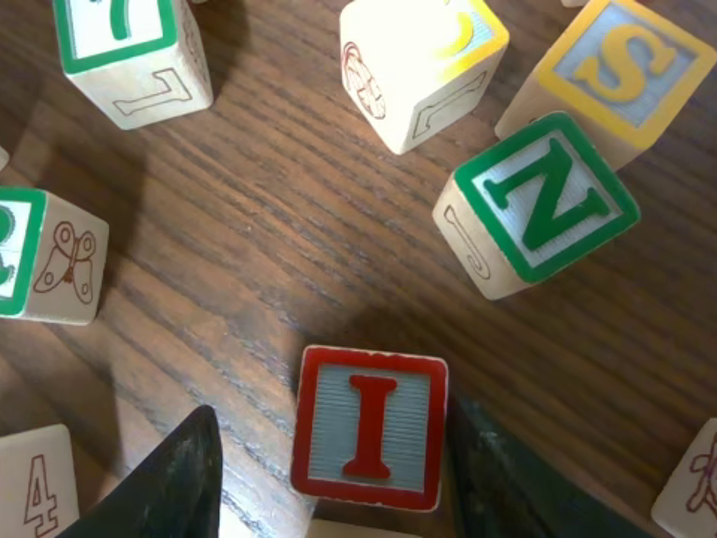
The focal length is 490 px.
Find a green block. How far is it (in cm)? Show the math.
Pixel: (548, 196)
Opposite edges: (510, 138), (585, 255)
Size in the image = √((585 − 510)² + (255 − 138)²) = 139 px
True size ≈ 2.9 cm
Depth = focal length × true size ÷ size in the image = 490 × 2.9 ÷ 139 = 10.2 cm
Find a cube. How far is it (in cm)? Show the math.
Pixel: (372, 395)
Opposite edges: (363, 502), (377, 353)
Size in the image = √((377 − 363)² + (502 − 353)²) = 150 px
True size ≈ 2.9 cm
Depth = focal length × true size ÷ size in the image = 490 × 2.9 ÷ 150 = 9.5 cm
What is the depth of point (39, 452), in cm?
11.7
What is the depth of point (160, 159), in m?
0.143
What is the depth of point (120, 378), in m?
0.132
